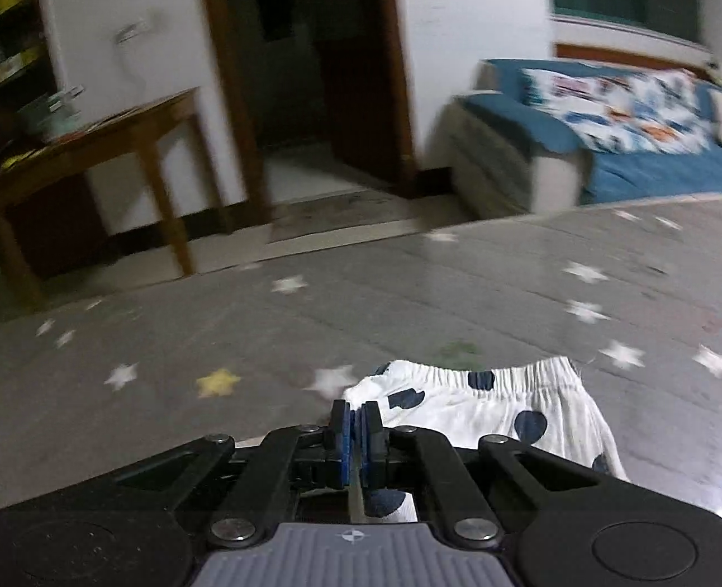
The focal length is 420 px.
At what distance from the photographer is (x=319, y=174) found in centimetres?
263.5

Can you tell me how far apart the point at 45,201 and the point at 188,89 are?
1055 millimetres

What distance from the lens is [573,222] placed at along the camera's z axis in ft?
1.16

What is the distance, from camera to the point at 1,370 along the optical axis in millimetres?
279

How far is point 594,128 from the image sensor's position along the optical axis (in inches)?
59.82

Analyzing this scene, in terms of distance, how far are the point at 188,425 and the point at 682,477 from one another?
0.889 ft

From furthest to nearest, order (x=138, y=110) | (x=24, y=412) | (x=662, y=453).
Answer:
(x=138, y=110) > (x=24, y=412) > (x=662, y=453)

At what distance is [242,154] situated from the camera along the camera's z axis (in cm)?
189.8

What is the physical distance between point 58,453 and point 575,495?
0.927ft

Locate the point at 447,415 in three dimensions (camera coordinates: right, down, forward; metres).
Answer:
(0.041, 0.057, 0.188)

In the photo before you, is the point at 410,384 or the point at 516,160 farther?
the point at 516,160

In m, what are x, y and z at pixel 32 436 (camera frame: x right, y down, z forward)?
(-0.234, 0.099, 0.214)

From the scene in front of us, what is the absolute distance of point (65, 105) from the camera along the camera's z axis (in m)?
1.29

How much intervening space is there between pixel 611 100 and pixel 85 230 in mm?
2817

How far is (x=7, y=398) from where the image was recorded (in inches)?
9.78

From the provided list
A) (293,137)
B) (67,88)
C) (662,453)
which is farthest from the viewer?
(293,137)

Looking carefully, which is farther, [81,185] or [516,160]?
[81,185]

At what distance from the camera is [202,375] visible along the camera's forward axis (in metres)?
0.25

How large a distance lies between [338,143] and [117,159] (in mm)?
1484

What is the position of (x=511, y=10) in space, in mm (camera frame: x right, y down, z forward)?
(735, -1389, 1586)

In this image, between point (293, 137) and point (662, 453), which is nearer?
point (662, 453)

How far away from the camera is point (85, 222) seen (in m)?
1.91

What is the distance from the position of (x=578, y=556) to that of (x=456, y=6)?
210.5 centimetres
